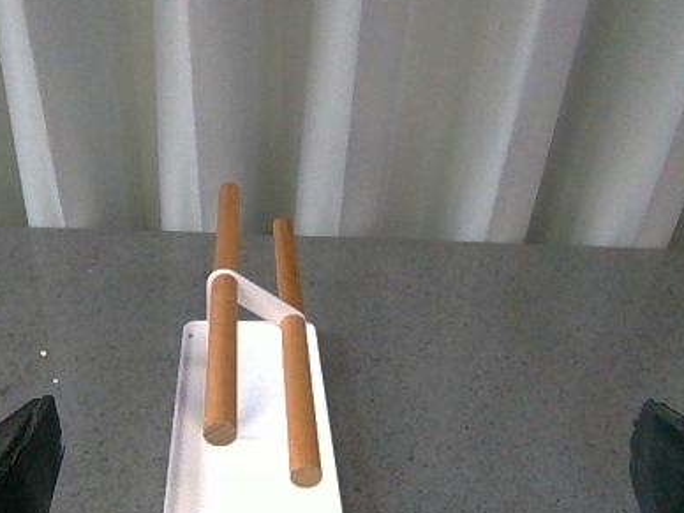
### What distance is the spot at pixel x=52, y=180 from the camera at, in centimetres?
About 67.1 centimetres

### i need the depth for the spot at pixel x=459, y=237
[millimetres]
About 781 millimetres

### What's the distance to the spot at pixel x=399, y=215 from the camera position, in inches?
About 30.2 inches

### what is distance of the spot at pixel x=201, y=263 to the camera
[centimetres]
About 68.4 centimetres

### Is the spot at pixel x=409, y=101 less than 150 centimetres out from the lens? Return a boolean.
True

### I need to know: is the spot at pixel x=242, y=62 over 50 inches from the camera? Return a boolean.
False

